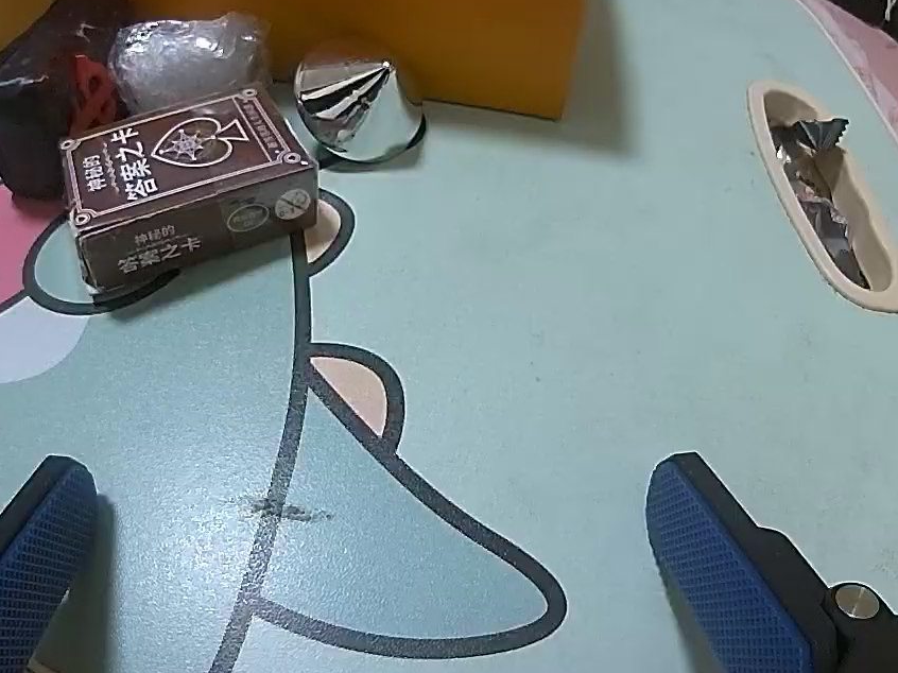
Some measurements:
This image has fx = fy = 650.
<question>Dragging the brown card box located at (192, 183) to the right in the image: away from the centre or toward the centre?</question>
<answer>toward the centre</answer>
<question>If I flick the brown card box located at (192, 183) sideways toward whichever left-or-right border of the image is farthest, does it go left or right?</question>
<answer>right</answer>
